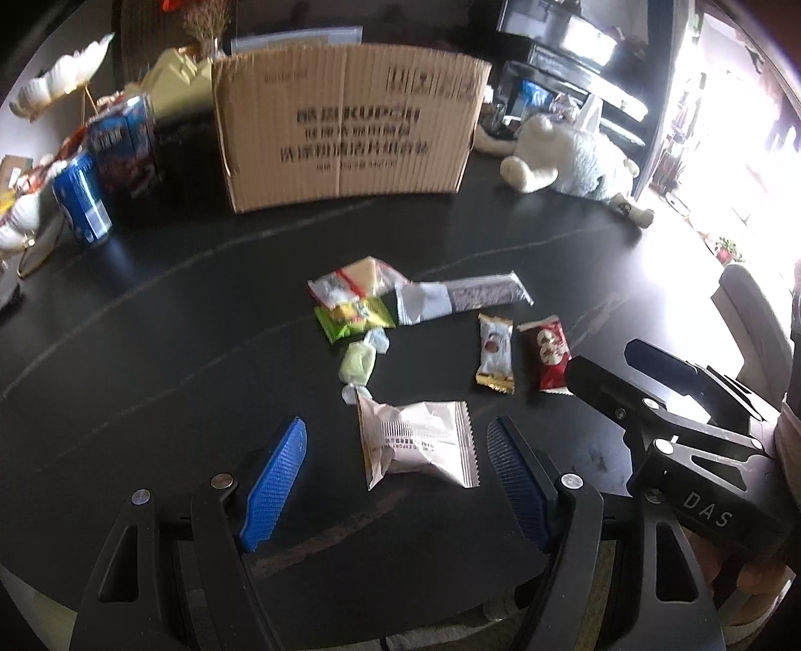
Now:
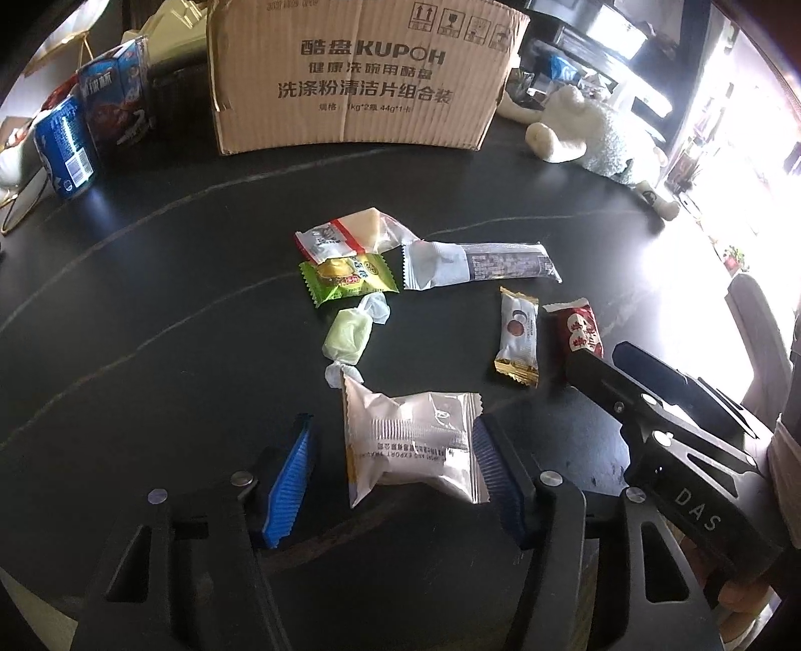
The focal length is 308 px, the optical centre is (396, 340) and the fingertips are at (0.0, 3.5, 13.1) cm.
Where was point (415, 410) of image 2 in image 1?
[412, 415]
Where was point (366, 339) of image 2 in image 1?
[372, 365]
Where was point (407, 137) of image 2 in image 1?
[393, 188]
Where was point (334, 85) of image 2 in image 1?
[327, 148]
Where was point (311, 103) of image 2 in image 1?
[309, 165]
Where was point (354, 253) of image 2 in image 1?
[357, 298]
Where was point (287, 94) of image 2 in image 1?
[288, 158]
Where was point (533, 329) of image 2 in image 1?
[508, 346]
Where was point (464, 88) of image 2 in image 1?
[439, 140]
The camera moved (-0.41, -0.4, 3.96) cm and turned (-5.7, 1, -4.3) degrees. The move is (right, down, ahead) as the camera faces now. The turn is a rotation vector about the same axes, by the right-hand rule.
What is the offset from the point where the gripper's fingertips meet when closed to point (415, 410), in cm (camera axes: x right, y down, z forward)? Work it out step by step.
Match in image 1: (412, 415)
Lens distortion: small
With the camera's turn undone = (412, 415) rotated by (5.7, -1, 4.3) degrees = (402, 384)
Parallax in y = 384 - 410 = -26 px
Pixels from centre = 384 - 340 = 44 px
Depth = (focal length * move down - pixels from centre * move ahead) / parallax = (308 * (-0.4) - 44 * 3.96) / (-26) = (-123.2 - 174.24) / (-26) = -297.44 / (-26) = 11.4 cm
Right of the camera = (x - centre x) * depth / focal length = (415 - 396) * 11.4 / 308 = 0.7 cm
Down from the camera = (y - centre y) * depth / focal length = (410 - 340) * 11.4 / 308 = 2.6 cm
From the fingertips = (right, down, depth) - fingertips = (0.7, 2.6, 11.4) - (0.0, 3.5, 13.1) = (0.7, -0.9, -1.7) cm
If I closed now, would that point be between the fingertips? maybe
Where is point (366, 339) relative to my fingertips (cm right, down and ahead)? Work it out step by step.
Match in image 1: (372, 365)
Lens distortion: small
With the camera's turn undone = (372, 365) rotated by (5.7, -1, 4.3) degrees = (366, 332)
Parallax in y = 332 - 339 = -7 px, too small to triangulate
Depth ~ 13.9 cm
Right of the camera = (x - centre x) * depth / focal length = (366 - 396) * 13.9 / 308 = -1.4 cm
Down from the camera = (y - centre y) * depth / focal length = (339 - 340) * 13.9 / 308 = 0.0 cm
From the fingertips = (right, down, depth) - fingertips = (-1.4, 0.0, 13.9) - (0.0, 3.5, 13.1) = (-1.4, -3.5, 0.8) cm
If I closed now, would that point be between the fingertips? no
